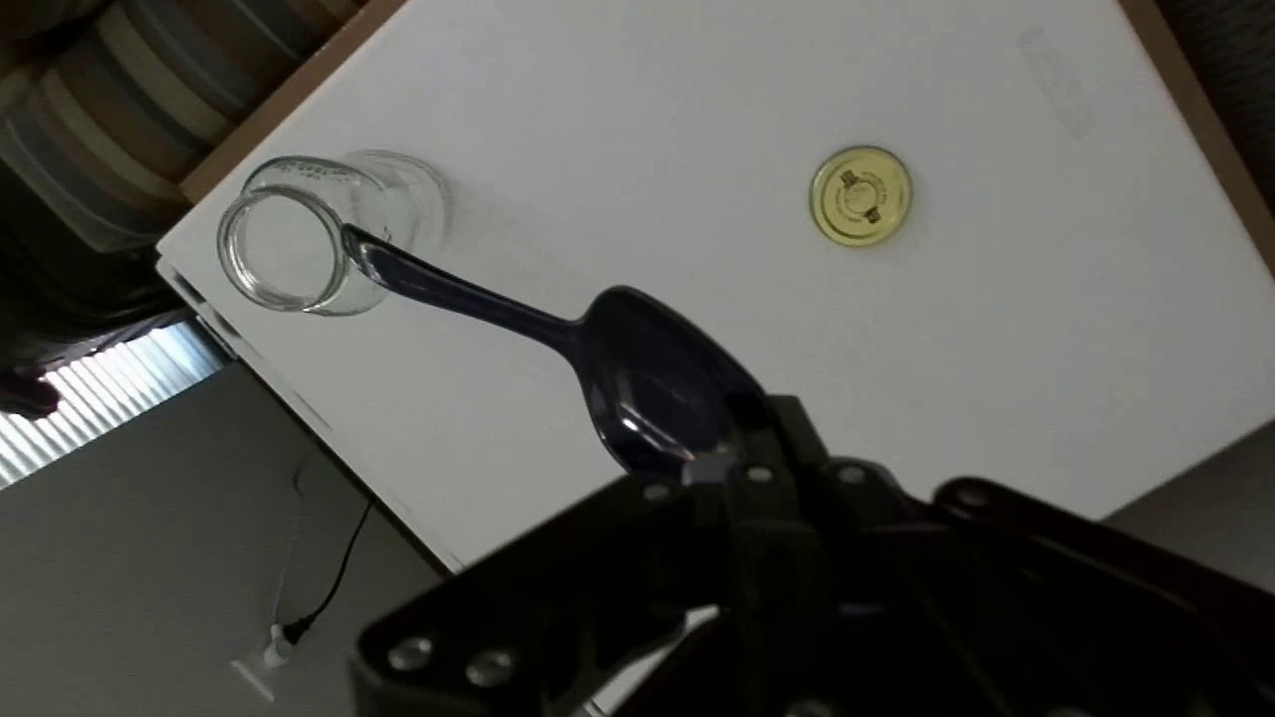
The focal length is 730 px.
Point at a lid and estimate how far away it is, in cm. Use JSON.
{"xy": [861, 187], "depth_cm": 49.5}
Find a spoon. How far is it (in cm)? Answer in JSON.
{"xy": [674, 396], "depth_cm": 17.6}
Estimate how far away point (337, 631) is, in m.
0.975
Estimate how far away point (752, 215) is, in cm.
50.9
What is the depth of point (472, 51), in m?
0.482
